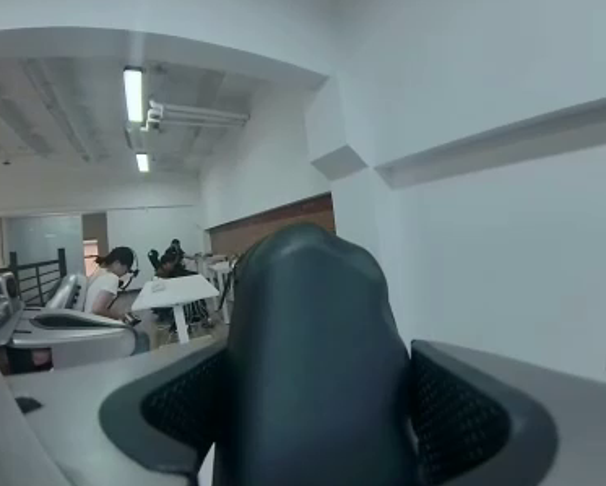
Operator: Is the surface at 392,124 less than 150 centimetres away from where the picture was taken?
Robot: yes
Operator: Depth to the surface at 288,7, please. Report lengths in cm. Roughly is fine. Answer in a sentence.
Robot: The camera sees the surface at 288,7 at a depth of 111 centimetres.
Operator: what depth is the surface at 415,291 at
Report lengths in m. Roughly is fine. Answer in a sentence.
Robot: Looking through the camera, the surface at 415,291 is about 1.38 metres away.
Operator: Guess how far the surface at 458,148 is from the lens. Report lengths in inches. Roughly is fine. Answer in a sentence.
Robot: The surface at 458,148 has a depth from the camera of 40 inches.
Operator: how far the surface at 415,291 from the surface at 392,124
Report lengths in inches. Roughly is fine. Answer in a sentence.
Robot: Taking depth into account, the surface at 415,291 and the surface at 392,124 are 39 inches apart.
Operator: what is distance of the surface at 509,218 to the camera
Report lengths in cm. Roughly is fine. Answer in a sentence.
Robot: The range from the camera to the surface at 509,218 is 89 centimetres.
